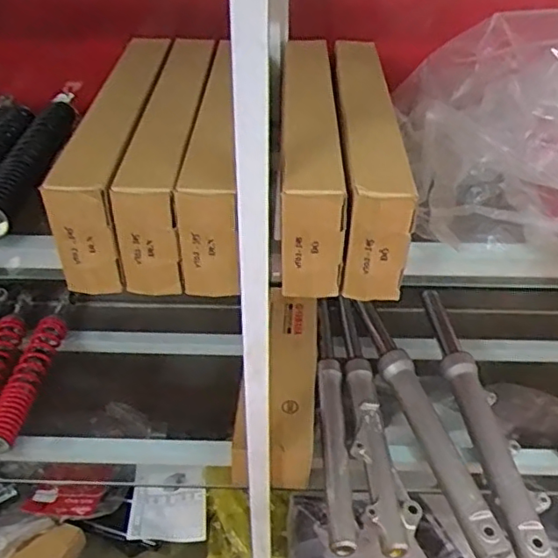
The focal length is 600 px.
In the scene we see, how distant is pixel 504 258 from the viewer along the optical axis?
60.7cm

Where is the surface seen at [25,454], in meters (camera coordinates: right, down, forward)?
(-0.357, 0.247, 0.840)

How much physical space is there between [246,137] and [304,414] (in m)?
0.45

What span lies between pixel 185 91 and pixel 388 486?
53.4 cm

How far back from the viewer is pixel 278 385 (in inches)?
32.22

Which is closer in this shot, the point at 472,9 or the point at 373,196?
the point at 373,196

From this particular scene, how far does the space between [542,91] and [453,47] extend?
0.13m

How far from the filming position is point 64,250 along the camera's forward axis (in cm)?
53.2

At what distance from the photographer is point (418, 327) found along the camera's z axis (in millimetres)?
1025

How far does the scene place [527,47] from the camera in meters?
0.65

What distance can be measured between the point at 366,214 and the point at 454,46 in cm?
33.7

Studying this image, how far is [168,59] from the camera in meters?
0.71

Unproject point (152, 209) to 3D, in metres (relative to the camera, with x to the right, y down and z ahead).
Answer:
(-0.105, -0.058, 0.494)

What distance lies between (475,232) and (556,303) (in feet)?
1.94

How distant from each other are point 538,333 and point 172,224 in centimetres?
81.9

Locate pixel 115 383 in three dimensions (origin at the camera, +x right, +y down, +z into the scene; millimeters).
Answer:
(-336, 215, 1224)

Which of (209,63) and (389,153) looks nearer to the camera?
(389,153)

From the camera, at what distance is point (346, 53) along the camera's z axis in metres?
0.73

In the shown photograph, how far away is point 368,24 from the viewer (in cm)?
80.3

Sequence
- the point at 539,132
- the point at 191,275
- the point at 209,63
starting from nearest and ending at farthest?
the point at 191,275 < the point at 539,132 < the point at 209,63

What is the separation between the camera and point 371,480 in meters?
0.77

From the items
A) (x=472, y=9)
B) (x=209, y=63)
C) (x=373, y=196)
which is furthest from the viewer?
(x=472, y=9)

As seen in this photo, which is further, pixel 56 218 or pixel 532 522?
pixel 532 522
